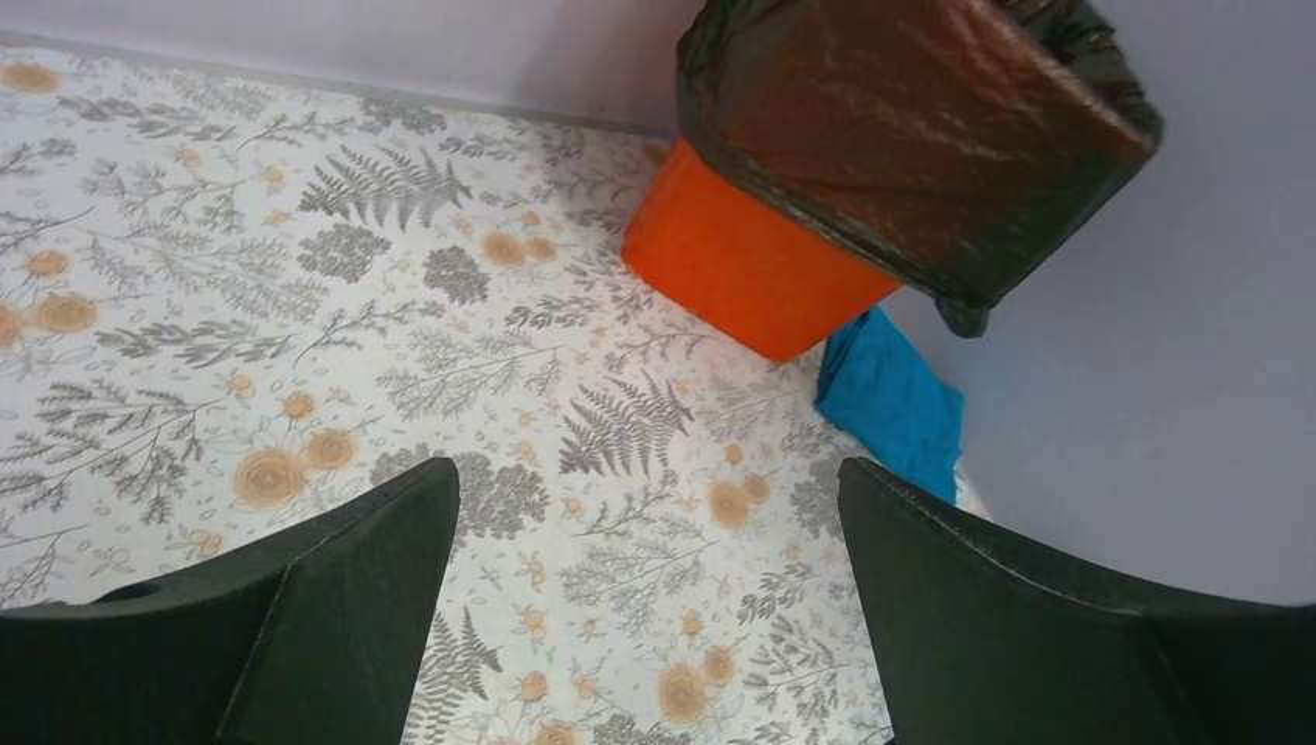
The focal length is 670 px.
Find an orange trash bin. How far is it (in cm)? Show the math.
Location: (742, 264)
Endpoints: (645, 199), (841, 327)
Apparent span = √((841 − 645)² + (327 − 199)²) = 234 px
Physical span ≈ 23.4 cm
Distance from the camera = focal length × physical span ÷ apparent span = 670 × 23.4 ÷ 234 = 67.0 cm
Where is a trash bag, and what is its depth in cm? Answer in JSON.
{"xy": [935, 124], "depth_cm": 47.6}
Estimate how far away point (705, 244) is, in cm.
63.8
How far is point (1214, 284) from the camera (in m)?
0.671
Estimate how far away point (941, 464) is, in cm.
77.6
